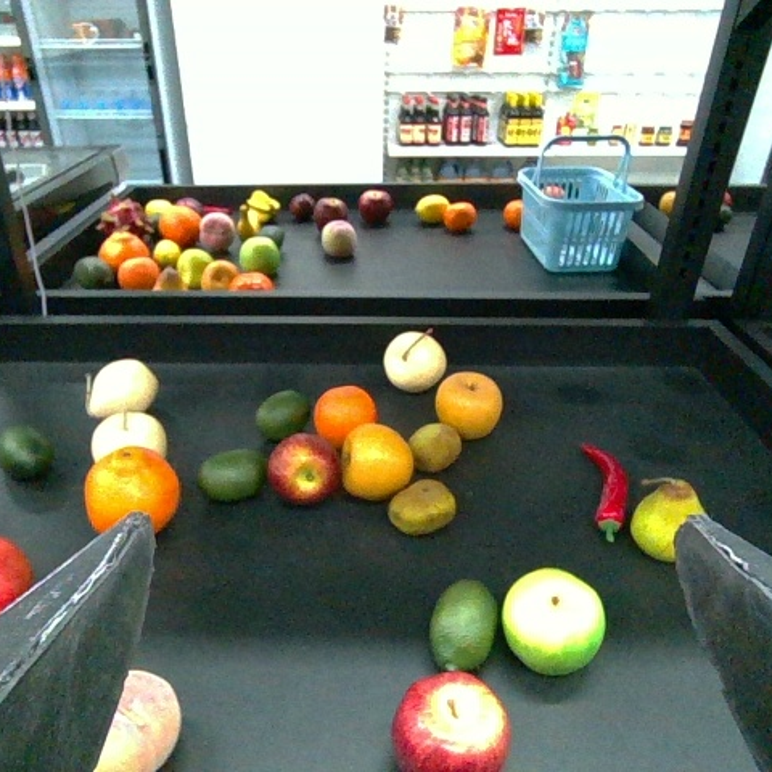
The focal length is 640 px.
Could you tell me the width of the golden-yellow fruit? 0.081 metres
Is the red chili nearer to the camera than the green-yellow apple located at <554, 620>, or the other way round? the green-yellow apple
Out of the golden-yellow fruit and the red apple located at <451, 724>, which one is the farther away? the golden-yellow fruit
